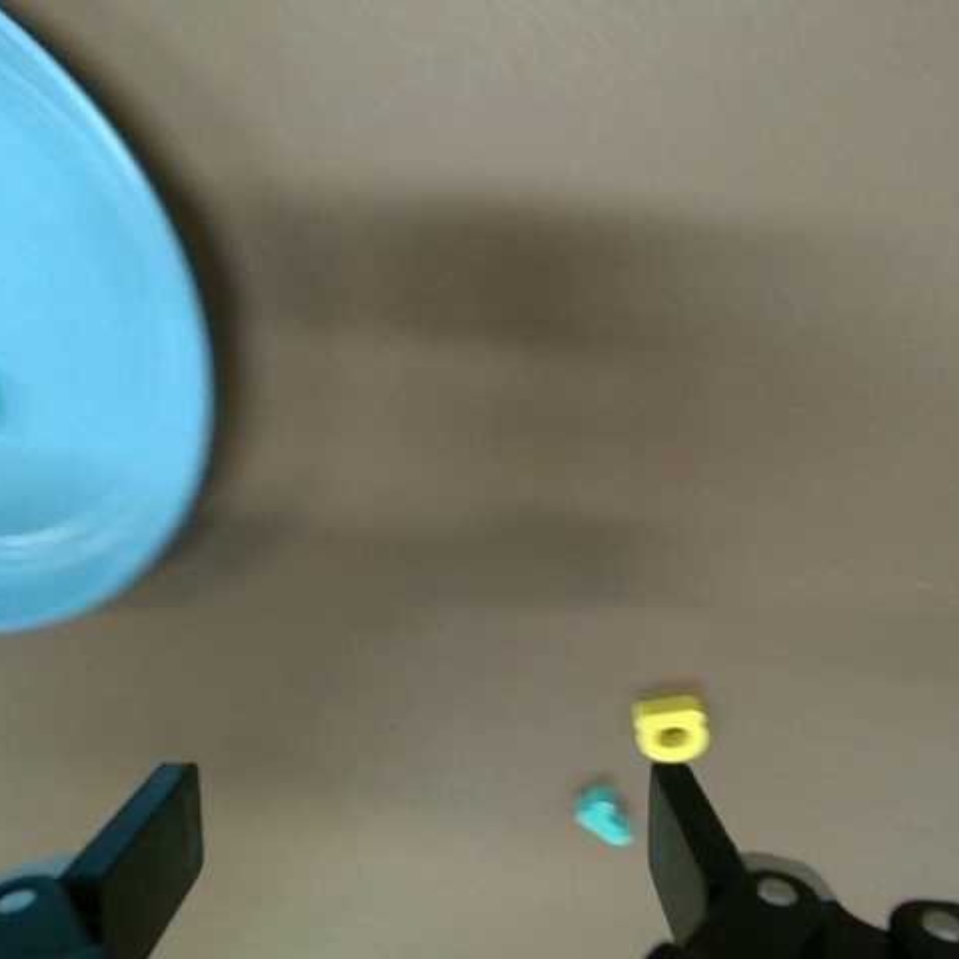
Where's the blue plate near column 22, row 370 relative to the claw, left or right?
=> left
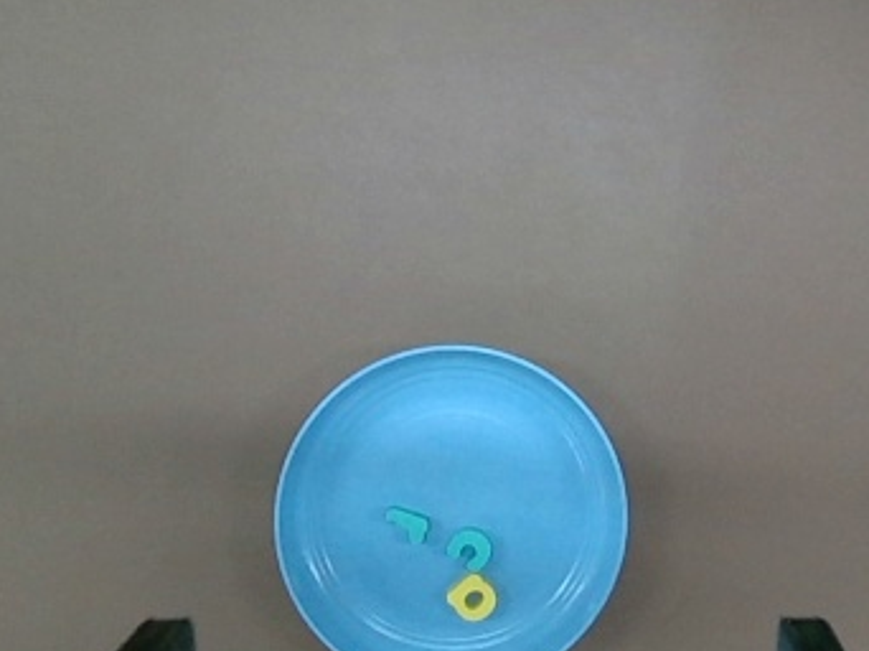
Where's the blue plate near column 451, row 512 relative to the claw, left or right?
=> left
